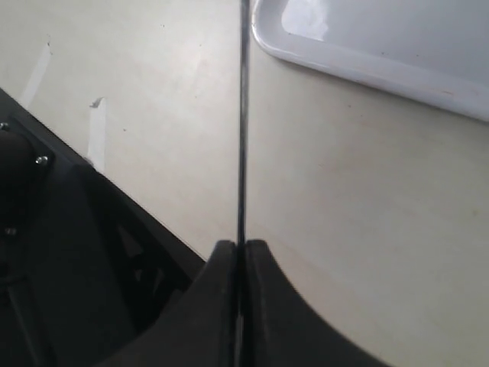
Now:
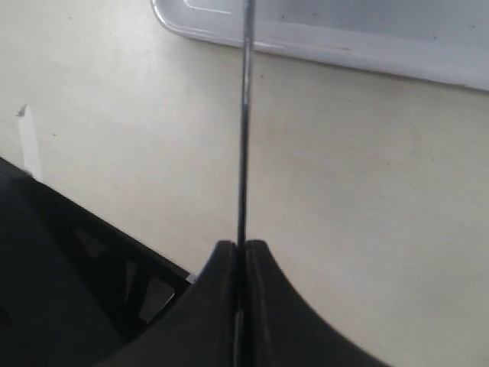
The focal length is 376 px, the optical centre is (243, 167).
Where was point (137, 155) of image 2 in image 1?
[205, 162]
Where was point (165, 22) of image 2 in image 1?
[260, 42]
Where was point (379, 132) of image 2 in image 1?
[469, 180]
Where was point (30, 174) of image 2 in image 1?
[92, 164]
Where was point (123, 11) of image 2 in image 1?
[217, 26]
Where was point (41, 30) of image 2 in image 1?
[132, 31]
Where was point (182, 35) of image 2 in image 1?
[274, 56]
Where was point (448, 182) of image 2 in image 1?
out of view
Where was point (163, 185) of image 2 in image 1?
[225, 196]
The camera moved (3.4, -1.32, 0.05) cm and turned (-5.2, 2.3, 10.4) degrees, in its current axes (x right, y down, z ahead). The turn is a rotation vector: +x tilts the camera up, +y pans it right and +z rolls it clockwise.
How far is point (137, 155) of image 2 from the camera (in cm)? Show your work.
Match in image 1: (205, 162)
Lens distortion: small
With the camera's turn undone = (205, 162) rotated by (5.2, -2.3, -10.4) degrees = (186, 136)
Disparity in x = 186 - 137 = 49 px
Pixels from centre = 186 - 243 = -57 px
Depth = (focal length * move right - pixels from centre * move ahead) / disparity = (376 * 3.4 - (-57) * 0.05) / 49 = (1278.4 - (-2.85)) / 49 = 1281.25 / 49 = 26.1 cm
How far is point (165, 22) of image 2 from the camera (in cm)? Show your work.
Match in image 1: (260, 42)
Lens distortion: small
With the camera's turn undone = (260, 42) rotated by (5.2, -2.3, -10.4) degrees = (218, 3)
Disparity in x = 218 - 165 = 53 px
Pixels from centre = 218 - 243 = -25 px
Depth = (focal length * move right - pixels from centre * move ahead) / disparity = (376 * 3.4 - (-25) * 0.05) / 53 = (1278.4 - (-1.25)) / 53 = 1279.65 / 53 = 24.1 cm
